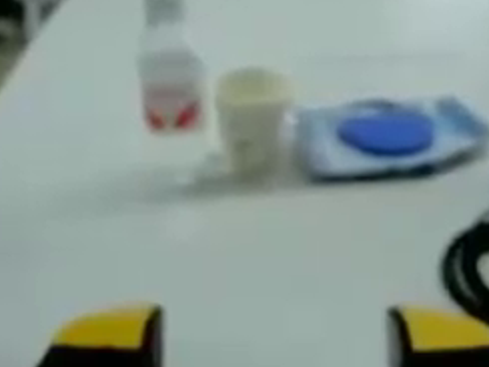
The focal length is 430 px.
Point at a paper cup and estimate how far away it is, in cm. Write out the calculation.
Location: (251, 95)
Endpoints: (253, 69), (253, 177)
Span in the image = 177 − 69 = 108 px
Real span ≈ 10.0 cm
Distance from the camera = focal length × real span ÷ span in the image = 430 × 10.0 ÷ 108 = 39.8 cm
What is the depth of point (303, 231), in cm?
33.8
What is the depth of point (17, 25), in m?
2.581
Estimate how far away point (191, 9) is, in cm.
79.7
